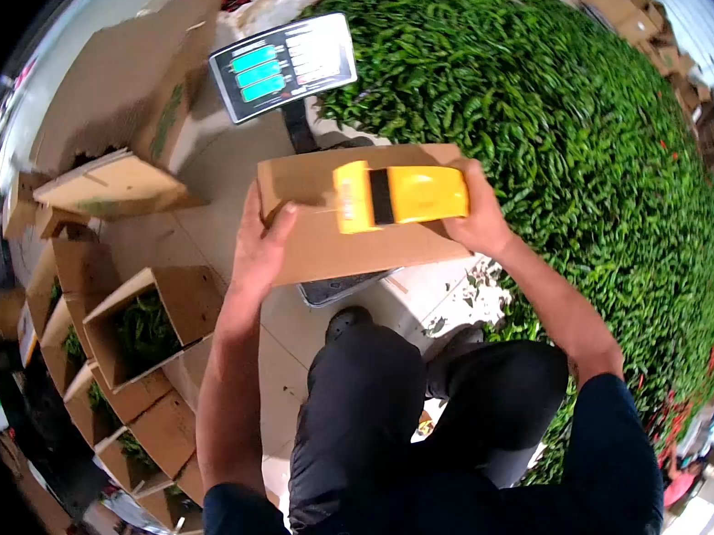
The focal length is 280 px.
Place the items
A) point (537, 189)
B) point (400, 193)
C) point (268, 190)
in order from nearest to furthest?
point (400, 193) < point (268, 190) < point (537, 189)

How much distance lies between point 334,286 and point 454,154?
0.382 metres

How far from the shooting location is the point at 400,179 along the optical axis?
0.258 metres

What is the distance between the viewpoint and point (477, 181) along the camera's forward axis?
0.289 m

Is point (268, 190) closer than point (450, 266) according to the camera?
Yes

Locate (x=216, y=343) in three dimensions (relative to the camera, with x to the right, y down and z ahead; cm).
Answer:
(-16.6, 8.8, 29.0)

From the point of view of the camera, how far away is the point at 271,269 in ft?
1.055

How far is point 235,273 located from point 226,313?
0.155 ft

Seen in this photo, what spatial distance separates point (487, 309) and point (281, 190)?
65.2 centimetres

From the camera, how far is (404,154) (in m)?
0.361

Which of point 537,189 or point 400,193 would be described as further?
point 537,189

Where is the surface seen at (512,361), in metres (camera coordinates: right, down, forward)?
(0.200, 0.124, 0.309)

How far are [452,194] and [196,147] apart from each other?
73.5 cm

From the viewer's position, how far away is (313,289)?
623 mm

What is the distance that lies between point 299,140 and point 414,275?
1.500 ft

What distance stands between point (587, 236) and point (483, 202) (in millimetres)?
621

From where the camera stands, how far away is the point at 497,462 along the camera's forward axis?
29.7 centimetres

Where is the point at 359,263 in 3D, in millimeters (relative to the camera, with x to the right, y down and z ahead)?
(3, -5, 377)

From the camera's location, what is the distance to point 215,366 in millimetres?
279

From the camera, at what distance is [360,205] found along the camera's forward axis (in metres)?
0.242

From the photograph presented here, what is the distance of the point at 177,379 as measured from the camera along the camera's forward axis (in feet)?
2.135

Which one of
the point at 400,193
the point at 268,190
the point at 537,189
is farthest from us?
the point at 537,189

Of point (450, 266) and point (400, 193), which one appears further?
point (450, 266)
